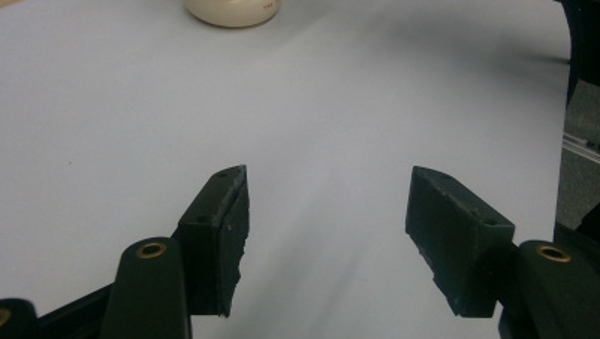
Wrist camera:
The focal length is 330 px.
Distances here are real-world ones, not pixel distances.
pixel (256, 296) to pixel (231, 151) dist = 104 mm
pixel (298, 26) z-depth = 339 mm
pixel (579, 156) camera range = 1134 mm
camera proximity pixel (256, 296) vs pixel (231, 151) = Pixel (256, 296)
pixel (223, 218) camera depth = 76 mm
